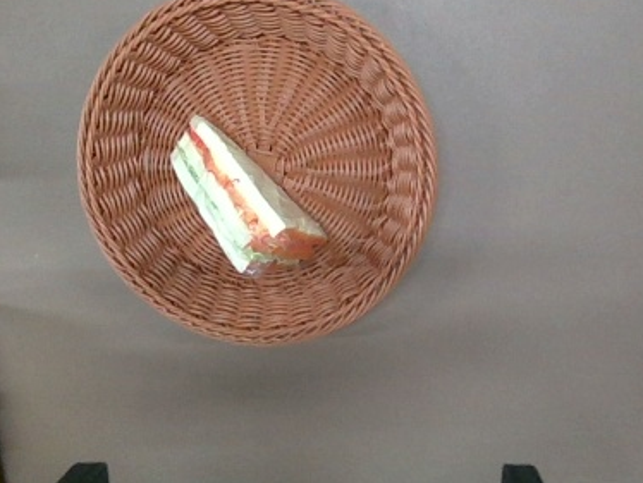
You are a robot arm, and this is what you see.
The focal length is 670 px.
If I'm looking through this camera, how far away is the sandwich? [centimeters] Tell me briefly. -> Roughly 49.8 cm.
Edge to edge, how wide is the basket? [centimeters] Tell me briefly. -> Somewhere near 29.1 cm.
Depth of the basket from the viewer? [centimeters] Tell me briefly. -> It's 53.9 cm away.
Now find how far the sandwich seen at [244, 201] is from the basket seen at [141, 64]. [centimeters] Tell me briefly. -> Just about 15.3 cm.
